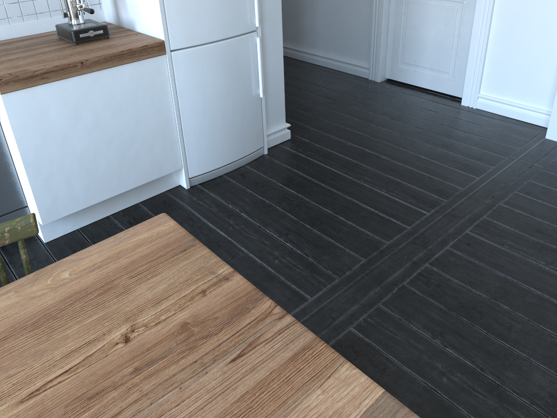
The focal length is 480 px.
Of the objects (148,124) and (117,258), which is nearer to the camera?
(117,258)

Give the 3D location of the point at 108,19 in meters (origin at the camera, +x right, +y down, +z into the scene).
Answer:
(-1.01, -1.11, 2.73)

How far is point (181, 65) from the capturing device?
8.00 ft

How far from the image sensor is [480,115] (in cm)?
353

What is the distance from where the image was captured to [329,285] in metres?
2.12

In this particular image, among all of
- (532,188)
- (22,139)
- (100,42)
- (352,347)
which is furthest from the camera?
(532,188)

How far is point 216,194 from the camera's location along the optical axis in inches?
108

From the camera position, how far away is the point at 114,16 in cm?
265

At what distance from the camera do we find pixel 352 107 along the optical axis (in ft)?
12.3

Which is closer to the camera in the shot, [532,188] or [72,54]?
[72,54]

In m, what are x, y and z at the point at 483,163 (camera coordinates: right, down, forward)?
(1.26, -0.28, 2.94)

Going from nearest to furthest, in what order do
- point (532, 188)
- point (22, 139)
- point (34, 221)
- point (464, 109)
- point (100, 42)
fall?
1. point (34, 221)
2. point (22, 139)
3. point (100, 42)
4. point (532, 188)
5. point (464, 109)

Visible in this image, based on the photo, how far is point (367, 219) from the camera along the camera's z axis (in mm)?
2501

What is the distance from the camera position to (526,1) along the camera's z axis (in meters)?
3.06

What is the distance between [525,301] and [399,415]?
142 cm

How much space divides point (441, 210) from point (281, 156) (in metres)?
1.07

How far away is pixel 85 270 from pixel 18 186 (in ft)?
4.79

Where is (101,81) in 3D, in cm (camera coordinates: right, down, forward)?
(-83, -60, 221)

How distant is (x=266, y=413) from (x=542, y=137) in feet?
10.1

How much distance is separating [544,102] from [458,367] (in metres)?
2.32

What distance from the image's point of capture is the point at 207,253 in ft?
3.91

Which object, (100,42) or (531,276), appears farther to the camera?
(100,42)

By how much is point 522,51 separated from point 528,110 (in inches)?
16.8
